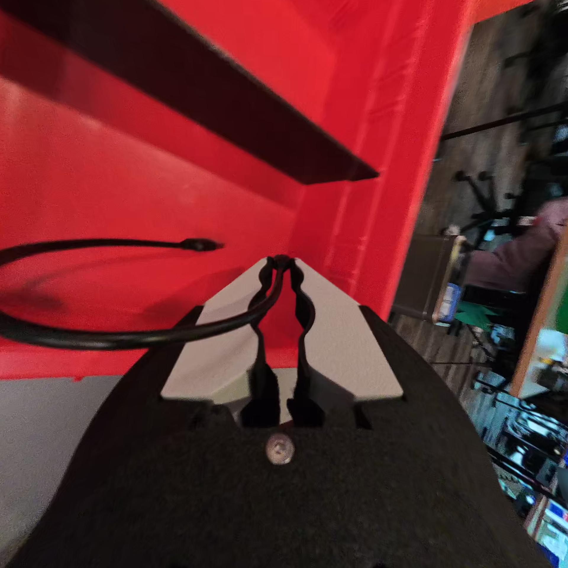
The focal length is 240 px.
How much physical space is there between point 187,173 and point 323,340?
14.8cm

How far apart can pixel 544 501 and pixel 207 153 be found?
13.951 feet

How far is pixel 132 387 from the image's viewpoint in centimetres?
6.5

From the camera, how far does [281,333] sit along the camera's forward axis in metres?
0.193

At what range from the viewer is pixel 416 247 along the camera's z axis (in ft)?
3.928

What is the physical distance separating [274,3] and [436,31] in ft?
0.377

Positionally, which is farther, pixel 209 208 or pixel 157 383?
pixel 209 208

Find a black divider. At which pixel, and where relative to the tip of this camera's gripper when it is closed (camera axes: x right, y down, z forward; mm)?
[190,101], offset (-52, -88, -17)

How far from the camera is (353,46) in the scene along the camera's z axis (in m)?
0.196

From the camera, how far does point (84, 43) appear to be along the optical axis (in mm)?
113

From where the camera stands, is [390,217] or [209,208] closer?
[390,217]

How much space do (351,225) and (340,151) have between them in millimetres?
50

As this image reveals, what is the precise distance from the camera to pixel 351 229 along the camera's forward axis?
171 millimetres

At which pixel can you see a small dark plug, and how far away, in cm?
[199, 245], 17.2 cm

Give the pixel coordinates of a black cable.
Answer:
(215, 330)

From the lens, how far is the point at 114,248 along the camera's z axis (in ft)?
0.489

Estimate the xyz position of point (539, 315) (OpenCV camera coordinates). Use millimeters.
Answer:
(1008, 126, 941)

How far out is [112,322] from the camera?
0.142m

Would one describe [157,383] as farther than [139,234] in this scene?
No

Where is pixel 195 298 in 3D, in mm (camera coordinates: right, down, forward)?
(-68, 11, 183)
